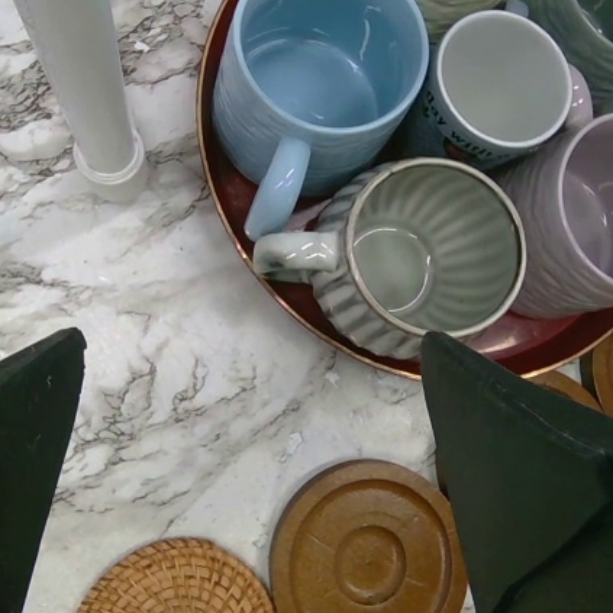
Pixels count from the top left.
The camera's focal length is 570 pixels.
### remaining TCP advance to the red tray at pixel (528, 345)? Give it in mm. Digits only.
102

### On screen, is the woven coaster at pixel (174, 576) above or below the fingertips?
below

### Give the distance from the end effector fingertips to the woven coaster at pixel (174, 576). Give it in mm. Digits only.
202

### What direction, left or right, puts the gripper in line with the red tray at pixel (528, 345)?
right

